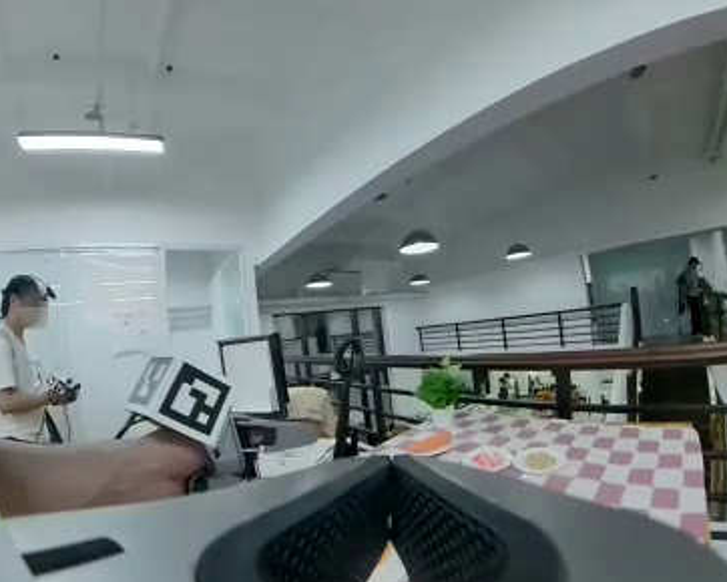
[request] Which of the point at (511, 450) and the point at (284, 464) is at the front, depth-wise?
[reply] The point at (511, 450).
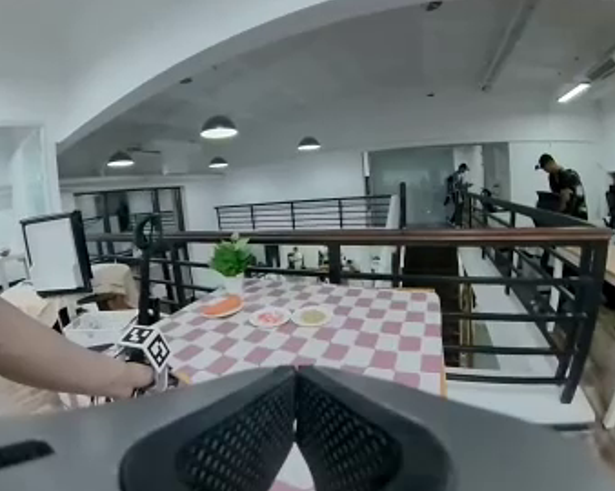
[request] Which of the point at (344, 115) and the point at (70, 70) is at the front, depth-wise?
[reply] The point at (70, 70).
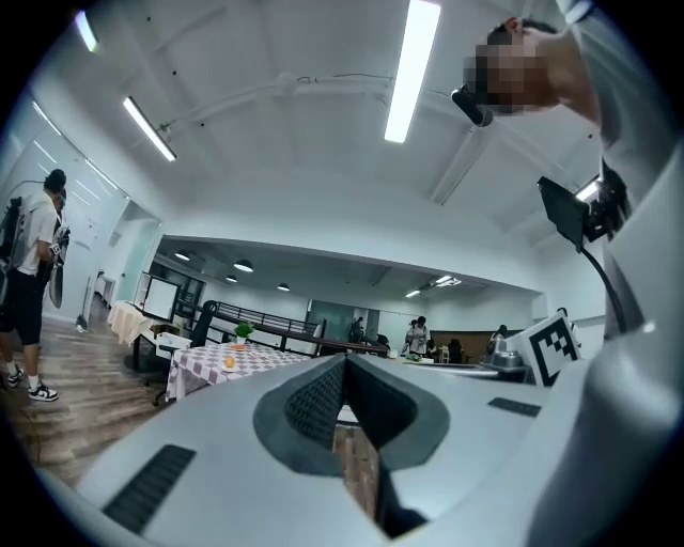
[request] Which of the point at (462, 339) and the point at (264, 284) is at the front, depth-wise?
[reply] The point at (462, 339).
